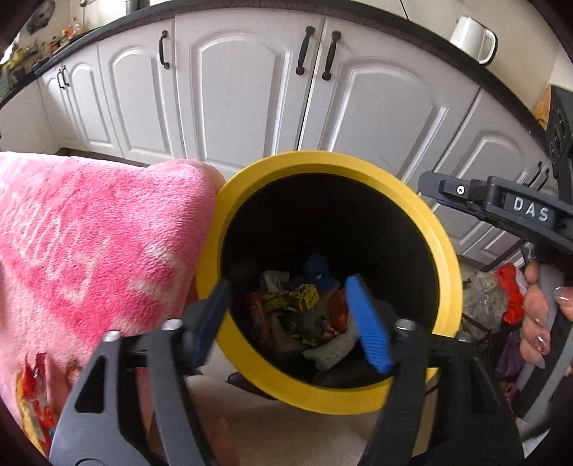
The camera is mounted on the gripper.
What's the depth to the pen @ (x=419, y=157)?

no pen in view

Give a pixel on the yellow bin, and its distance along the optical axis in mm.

(x=322, y=161), 253 mm

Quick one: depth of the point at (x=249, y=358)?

122 mm

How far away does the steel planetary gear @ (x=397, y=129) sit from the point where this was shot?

not visible

